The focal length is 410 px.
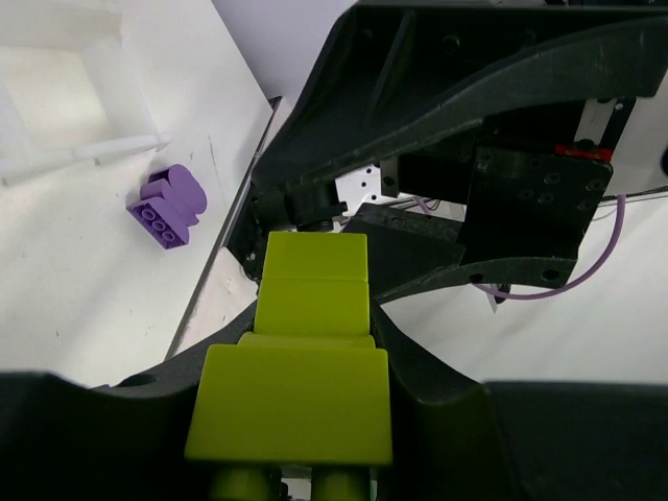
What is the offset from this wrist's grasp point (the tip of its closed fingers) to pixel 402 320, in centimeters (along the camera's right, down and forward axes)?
(26.1, 23.0, 134.3)

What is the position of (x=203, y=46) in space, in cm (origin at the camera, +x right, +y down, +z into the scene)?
(-18.8, -30.0, 58.9)

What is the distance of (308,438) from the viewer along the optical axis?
0.067 m

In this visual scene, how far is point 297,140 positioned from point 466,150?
8.1 cm

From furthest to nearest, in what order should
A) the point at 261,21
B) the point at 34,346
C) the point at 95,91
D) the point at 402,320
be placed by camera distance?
the point at 402,320, the point at 261,21, the point at 95,91, the point at 34,346

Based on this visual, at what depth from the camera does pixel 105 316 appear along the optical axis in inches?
14.57

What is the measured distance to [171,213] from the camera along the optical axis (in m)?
0.426

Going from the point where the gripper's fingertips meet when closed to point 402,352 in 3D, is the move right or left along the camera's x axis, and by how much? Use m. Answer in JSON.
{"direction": "right", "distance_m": 0.022}

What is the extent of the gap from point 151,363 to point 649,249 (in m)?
1.228

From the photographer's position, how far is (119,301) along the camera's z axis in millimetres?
386

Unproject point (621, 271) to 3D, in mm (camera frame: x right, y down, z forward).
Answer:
(819, 53, 1144)

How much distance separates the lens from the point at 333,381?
0.247 ft

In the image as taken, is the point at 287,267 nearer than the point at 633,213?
Yes

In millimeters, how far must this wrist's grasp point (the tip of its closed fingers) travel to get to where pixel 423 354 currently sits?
63

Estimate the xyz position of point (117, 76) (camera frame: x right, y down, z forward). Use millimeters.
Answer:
(-209, -171, 392)

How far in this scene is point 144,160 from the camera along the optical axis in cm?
44.6

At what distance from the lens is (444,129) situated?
11.2 centimetres

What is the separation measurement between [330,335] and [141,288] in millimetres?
367

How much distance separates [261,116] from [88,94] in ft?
1.165

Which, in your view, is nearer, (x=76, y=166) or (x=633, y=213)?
(x=76, y=166)

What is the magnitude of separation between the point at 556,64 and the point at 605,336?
155.8 cm

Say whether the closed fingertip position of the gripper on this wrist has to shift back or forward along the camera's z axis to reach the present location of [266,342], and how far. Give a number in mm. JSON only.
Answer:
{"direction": "back", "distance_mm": 56}

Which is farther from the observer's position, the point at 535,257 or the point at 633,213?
the point at 633,213

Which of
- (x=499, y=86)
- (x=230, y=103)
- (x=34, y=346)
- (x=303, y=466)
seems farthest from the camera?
(x=230, y=103)

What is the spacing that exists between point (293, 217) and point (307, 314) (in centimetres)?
47.3

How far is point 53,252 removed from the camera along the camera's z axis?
0.337m

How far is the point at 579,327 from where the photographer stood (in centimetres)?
135.2
